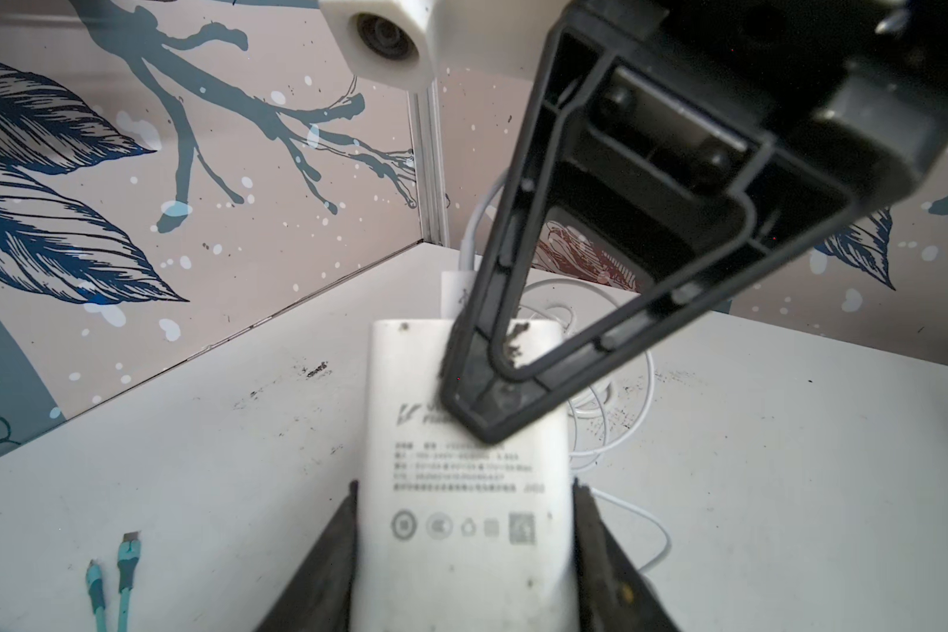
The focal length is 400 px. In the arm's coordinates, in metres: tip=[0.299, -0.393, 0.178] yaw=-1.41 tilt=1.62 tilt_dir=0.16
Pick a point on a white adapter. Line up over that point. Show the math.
White adapter: pixel (466, 512)
Spot straight below the gripper: (459, 514)
Gap right in the image ≈ 0.002 m
Gap up in the image ≈ -0.011 m
Image right, in the arm's axes = (cos(yaw), sin(yaw)) = (cos(-1.41), sin(-1.41)) = (0.160, -0.987)
Image up, in the arm's axes = (-sin(yaw), cos(yaw)) = (0.987, 0.160)
Move = gap right × image right + gap up × image up = 0.002 × (0.160, -0.987) + (-0.011) × (0.987, 0.160) = (-0.011, -0.004) m
New position = tip + move = (0.299, -0.393) + (-0.011, -0.004) = (0.288, -0.397) m
Distance to move = √((-0.011)² + (-0.004)²) = 0.012 m
Already lined up (within 0.02 m)? 0.012 < 0.02, so yes
